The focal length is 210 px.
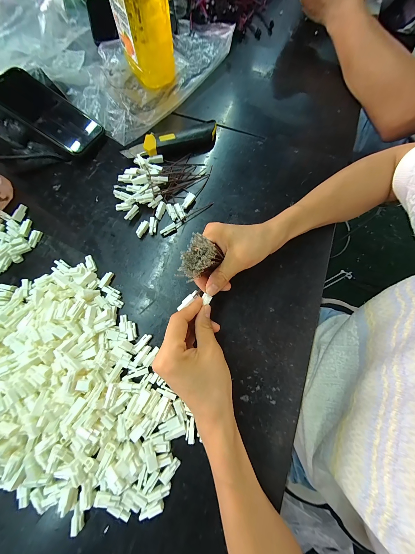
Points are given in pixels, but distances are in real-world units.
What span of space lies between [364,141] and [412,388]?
590 mm

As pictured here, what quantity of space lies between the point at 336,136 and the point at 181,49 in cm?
34.8

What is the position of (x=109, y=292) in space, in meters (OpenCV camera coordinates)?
(-0.132, 0.022, 0.279)

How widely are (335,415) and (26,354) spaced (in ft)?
1.340

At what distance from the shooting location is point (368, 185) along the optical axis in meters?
0.272

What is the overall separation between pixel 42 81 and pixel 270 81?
40.9cm

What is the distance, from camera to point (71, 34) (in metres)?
0.435

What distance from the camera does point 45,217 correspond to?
31.8 cm

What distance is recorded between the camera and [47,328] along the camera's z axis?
249 millimetres

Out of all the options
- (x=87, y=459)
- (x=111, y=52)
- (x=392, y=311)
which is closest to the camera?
(x=87, y=459)

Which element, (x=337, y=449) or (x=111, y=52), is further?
(x=111, y=52)

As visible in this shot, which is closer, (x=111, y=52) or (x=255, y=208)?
(x=255, y=208)

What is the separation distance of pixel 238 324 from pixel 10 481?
29.5cm

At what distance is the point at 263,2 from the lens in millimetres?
460

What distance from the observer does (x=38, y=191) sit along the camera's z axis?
1.084ft

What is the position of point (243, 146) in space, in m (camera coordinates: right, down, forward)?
(0.063, -0.224, 0.355)

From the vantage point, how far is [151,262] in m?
0.300

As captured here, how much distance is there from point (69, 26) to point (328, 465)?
872mm

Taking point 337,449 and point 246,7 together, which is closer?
point 337,449

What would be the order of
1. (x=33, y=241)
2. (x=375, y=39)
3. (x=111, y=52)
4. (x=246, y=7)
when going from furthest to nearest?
(x=246, y=7) → (x=111, y=52) → (x=375, y=39) → (x=33, y=241)

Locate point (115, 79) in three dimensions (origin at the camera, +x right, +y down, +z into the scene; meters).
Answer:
(-0.169, -0.361, 0.379)

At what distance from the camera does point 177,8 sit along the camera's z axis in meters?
0.465

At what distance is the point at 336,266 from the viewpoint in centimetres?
113.5
